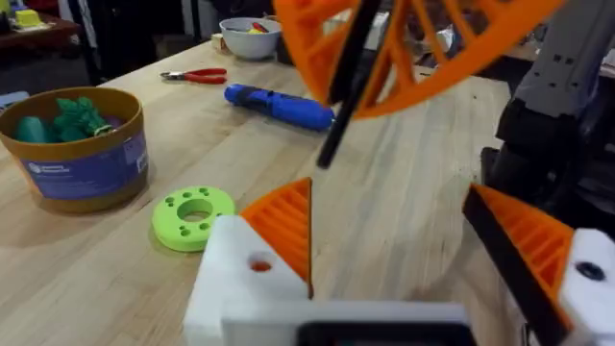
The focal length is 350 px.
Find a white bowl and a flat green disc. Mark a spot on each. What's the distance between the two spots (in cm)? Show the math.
White bowl: at (251, 34), depth ≈ 78.3 cm
Flat green disc: at (193, 216), depth ≈ 39.8 cm
Offset across the image ≈ 36.4 cm
Depth offset = 78.3 − 39.8 = 38.5 cm
Distance = √(offset across the image² + depth offset²) = √(36.4² + 38.5²) = 53.0 cm
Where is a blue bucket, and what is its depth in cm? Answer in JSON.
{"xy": [78, 155], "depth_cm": 34.0}
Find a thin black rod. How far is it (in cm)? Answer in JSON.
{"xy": [335, 136], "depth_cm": 12.7}
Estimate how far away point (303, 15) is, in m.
0.114
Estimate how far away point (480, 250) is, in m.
0.395
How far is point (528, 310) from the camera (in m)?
0.144
